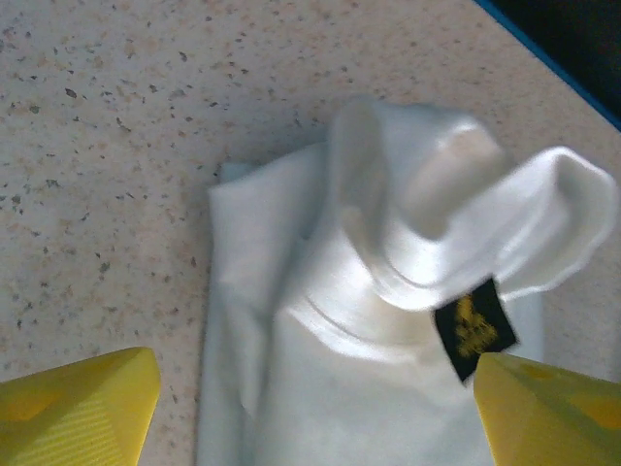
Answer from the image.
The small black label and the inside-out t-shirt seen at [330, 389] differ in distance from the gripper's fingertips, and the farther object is the small black label.
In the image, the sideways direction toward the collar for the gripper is right.
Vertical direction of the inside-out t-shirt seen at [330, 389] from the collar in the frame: down
